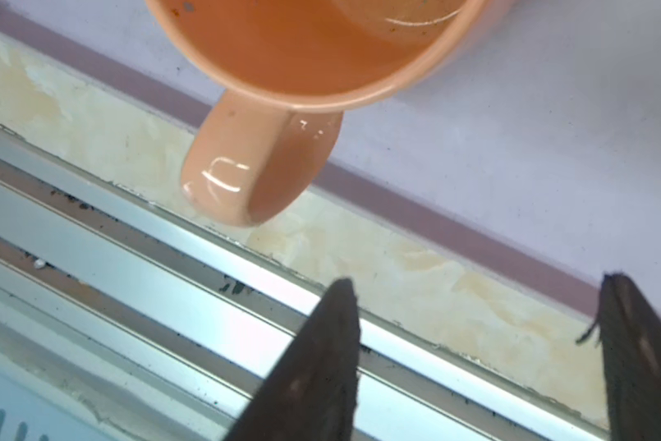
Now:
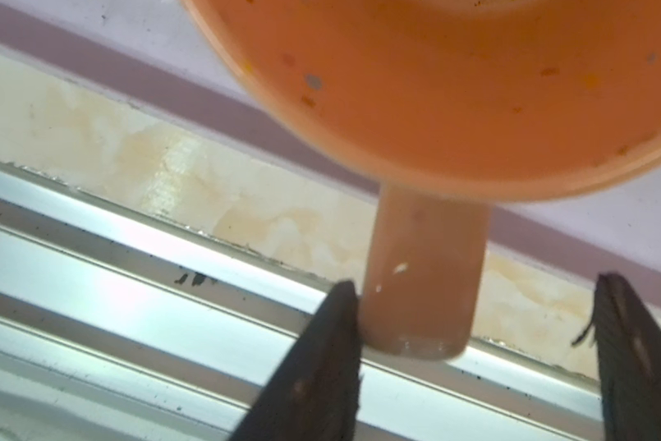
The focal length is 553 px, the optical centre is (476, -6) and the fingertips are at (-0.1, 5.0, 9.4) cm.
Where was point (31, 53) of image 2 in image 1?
[129, 93]
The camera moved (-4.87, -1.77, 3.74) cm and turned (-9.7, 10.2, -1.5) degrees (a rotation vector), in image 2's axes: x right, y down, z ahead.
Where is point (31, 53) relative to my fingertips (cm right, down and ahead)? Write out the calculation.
In image 1: (129, 93)
Lens distortion: small, but non-square pixels can throw off triangulation
Depth: about 15.1 cm
Right of the camera = (x - centre x) * depth / focal length = (31 - 476) * 15.1 / 553 = -12.2 cm
Down from the camera = (y - centre y) * depth / focal length = (53 - (-6)) * 15.1 / 553 = 1.6 cm
From the fingertips = (right, down, depth) - fingertips = (-12.2, 1.6, 15.1) - (-0.1, 5.0, 9.4) = (-12.1, -3.4, 5.7) cm
Between the fingers? no
